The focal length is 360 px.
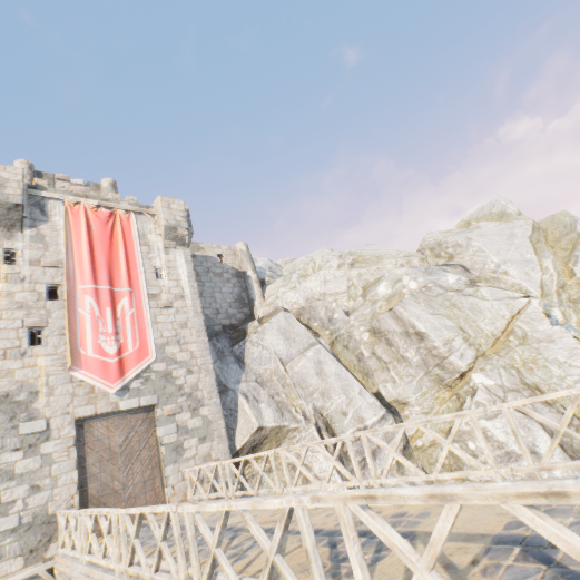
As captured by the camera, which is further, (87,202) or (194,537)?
(87,202)

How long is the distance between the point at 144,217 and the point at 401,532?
1774 centimetres

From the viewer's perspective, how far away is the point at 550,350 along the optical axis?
1744 cm

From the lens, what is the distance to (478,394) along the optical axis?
1722 cm

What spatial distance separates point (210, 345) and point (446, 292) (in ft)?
46.9

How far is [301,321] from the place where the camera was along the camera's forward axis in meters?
23.8

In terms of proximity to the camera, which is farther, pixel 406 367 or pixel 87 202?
pixel 406 367

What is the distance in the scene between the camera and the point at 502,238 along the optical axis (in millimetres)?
22876

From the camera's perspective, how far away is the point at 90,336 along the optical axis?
563 inches

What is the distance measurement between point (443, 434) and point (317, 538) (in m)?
13.7

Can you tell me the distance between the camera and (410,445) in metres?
18.1

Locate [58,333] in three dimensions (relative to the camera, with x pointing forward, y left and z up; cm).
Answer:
(1380, 907, -169)

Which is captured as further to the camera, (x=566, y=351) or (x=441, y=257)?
(x=441, y=257)

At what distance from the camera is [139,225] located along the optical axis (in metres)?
18.2

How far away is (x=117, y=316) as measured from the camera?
15.4 meters

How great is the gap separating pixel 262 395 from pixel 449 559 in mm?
15125

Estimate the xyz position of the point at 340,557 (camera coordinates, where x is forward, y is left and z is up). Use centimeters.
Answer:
(525, -70, -380)

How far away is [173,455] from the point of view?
578 inches

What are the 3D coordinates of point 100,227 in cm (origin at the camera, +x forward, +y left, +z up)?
(1648, 894, 295)

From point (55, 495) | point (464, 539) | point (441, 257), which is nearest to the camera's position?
point (464, 539)

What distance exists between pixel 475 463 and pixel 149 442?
1245 cm

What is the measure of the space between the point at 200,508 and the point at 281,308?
18970 millimetres

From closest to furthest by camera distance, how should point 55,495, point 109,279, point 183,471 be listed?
point 55,495 < point 183,471 < point 109,279
